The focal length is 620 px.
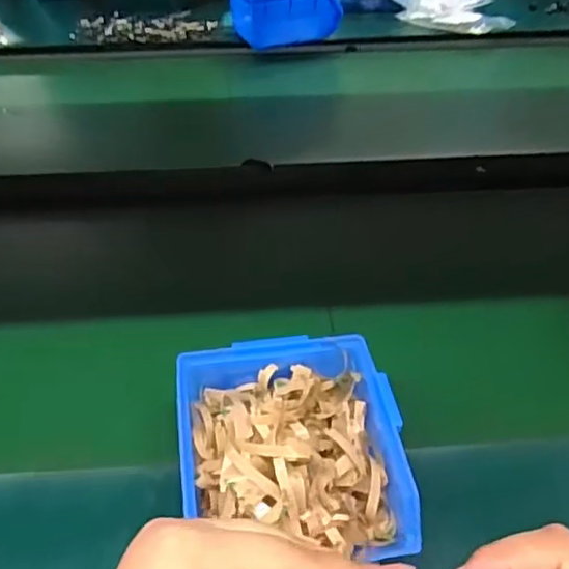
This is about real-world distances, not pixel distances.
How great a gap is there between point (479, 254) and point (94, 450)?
0.566 m

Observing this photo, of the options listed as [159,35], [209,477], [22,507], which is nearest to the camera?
[209,477]

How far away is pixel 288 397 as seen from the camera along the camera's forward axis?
15.35 inches

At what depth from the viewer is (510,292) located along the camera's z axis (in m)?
0.827

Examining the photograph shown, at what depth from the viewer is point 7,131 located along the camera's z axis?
126.4cm

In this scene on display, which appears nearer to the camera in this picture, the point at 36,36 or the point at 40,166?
the point at 36,36

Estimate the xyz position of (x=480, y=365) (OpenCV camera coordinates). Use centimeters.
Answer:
(26.4, 10.9, 84.3)

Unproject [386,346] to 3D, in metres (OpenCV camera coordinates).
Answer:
(0.146, 0.089, 0.893)

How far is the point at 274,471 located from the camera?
0.331 m

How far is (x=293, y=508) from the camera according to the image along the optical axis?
0.326 meters

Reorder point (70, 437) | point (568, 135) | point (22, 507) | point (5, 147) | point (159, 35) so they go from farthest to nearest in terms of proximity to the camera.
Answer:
point (5, 147)
point (568, 135)
point (159, 35)
point (70, 437)
point (22, 507)

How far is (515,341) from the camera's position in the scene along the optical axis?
2.694 feet

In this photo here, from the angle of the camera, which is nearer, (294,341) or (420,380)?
(294,341)

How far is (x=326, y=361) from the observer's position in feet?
1.324

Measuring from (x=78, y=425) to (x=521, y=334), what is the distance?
57.9cm

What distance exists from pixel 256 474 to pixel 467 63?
0.788 metres

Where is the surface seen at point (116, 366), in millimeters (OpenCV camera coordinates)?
(-219, 107, 804)

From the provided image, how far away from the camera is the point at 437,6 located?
36.77 inches

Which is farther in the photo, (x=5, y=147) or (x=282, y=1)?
(x=5, y=147)

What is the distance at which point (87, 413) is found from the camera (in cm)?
77.4

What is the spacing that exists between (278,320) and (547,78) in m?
0.554

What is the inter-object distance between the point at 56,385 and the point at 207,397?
422 millimetres

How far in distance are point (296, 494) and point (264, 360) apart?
9.8 centimetres
